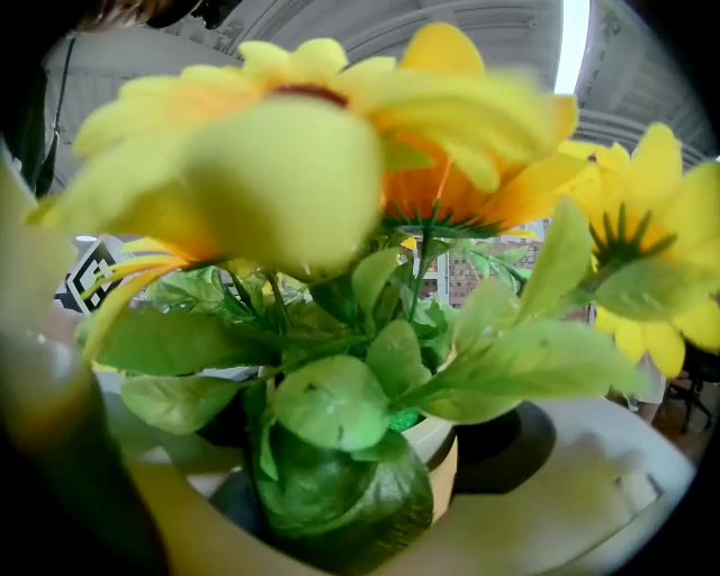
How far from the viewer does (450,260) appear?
1.75 meters

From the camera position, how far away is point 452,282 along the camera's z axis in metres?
1.75
